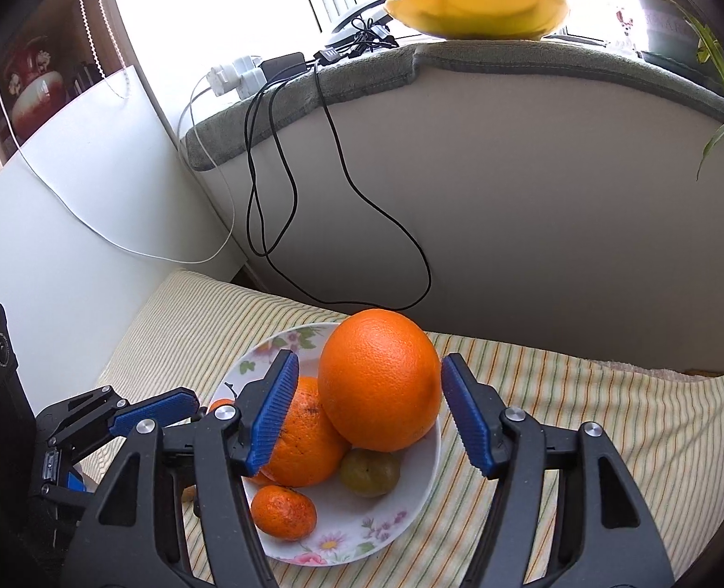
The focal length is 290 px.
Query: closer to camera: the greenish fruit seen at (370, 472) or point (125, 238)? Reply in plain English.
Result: Measured from the camera, the closer of the greenish fruit seen at (370, 472) and point (125, 238) is the greenish fruit seen at (370, 472).
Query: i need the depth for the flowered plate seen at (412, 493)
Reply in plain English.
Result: In this image, the depth of the flowered plate seen at (412, 493) is roughly 0.127 metres.
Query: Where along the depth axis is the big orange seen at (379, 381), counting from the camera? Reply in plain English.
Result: Seen from the camera, the big orange seen at (379, 381) lies at a depth of 0.107 metres.
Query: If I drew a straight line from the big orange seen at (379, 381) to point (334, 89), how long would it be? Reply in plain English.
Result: Between the big orange seen at (379, 381) and point (334, 89), the distance is 0.262 metres.
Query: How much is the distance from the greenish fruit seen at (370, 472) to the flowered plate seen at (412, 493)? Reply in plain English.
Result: The Euclidean distance from the greenish fruit seen at (370, 472) to the flowered plate seen at (412, 493) measures 0.027 metres.
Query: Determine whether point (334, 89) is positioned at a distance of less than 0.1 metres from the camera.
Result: Nope.
